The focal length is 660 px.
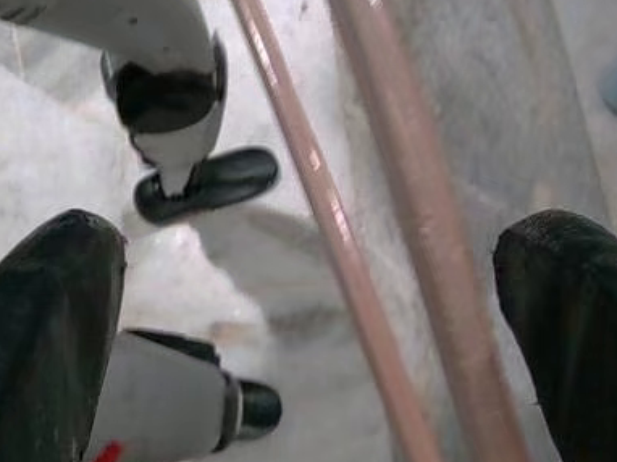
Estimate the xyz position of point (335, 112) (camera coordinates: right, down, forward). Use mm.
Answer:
(34, -154, 845)

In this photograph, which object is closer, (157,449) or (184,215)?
(157,449)

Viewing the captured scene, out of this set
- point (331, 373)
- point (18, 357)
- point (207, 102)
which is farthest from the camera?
point (331, 373)

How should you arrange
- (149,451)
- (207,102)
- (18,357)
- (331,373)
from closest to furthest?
(18,357) < (149,451) < (207,102) < (331,373)

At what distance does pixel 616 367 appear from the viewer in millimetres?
75

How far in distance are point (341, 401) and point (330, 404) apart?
0.01m

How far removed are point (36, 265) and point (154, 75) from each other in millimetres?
406

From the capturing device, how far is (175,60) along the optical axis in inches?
17.47

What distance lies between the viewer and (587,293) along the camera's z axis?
0.08 meters

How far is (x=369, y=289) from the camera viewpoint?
0.644 ft

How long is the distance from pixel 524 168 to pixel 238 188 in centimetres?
35.2

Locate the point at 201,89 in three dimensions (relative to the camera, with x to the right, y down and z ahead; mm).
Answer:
(-83, -109, 494)

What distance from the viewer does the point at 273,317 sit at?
78.4 cm

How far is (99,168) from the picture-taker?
2.744 feet

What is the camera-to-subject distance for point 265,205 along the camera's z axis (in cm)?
81.5

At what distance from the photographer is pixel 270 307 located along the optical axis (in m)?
0.79

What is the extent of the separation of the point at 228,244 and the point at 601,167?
0.46 metres

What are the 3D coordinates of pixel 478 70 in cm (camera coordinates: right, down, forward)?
(22.0, -20.9, 85.3)

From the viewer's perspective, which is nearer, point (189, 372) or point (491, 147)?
point (189, 372)

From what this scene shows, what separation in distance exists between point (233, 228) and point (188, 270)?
0.248 feet

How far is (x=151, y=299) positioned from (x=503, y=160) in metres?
0.47

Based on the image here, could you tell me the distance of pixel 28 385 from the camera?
0.06 m
